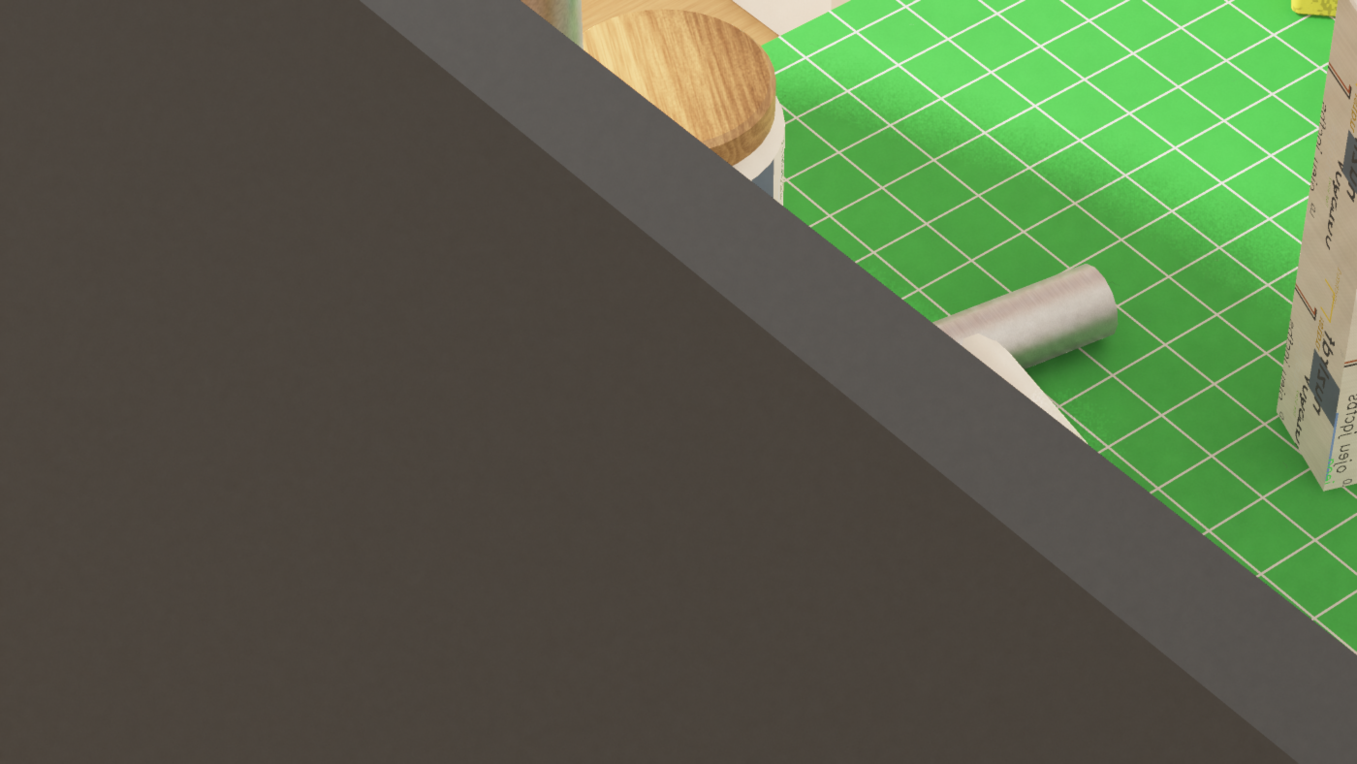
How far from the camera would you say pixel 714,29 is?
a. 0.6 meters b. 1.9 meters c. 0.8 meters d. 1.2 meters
d.
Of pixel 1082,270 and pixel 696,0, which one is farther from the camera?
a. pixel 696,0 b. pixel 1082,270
a.
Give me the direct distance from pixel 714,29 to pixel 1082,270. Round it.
0.2 meters
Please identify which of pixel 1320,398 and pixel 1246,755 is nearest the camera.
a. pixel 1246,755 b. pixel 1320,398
a.
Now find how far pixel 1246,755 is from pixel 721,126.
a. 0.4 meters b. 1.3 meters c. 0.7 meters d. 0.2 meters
c.
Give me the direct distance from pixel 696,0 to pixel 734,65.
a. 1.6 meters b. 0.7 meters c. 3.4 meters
a.
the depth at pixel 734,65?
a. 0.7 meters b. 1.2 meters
b.
